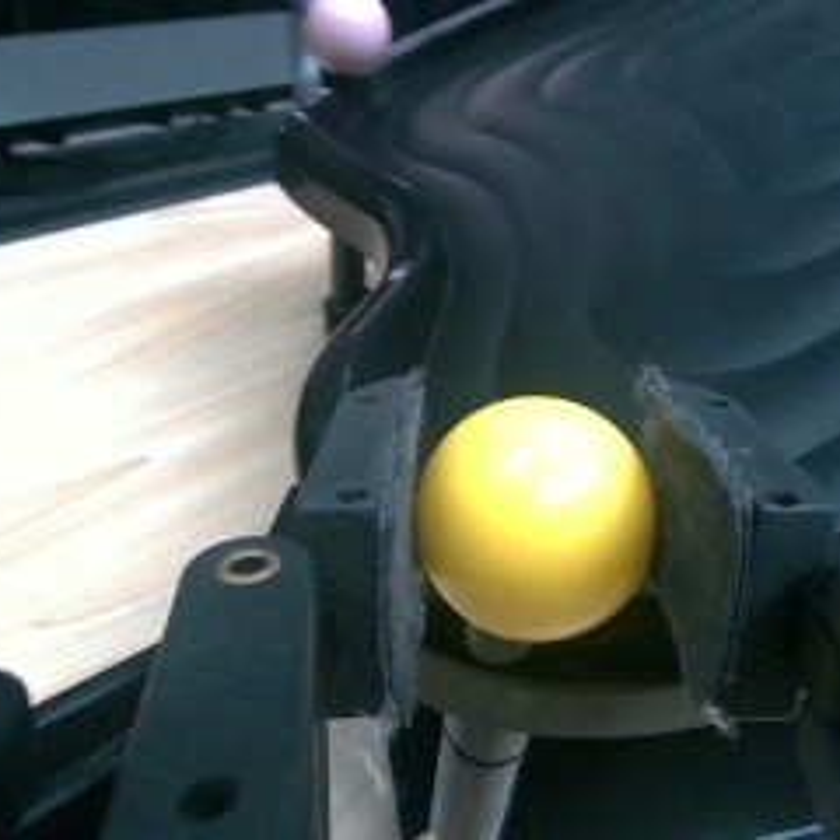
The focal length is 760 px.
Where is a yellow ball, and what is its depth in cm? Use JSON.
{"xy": [537, 505], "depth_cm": 8.0}
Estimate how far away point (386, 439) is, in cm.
8.4
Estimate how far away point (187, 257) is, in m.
0.40
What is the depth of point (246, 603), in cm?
6.5
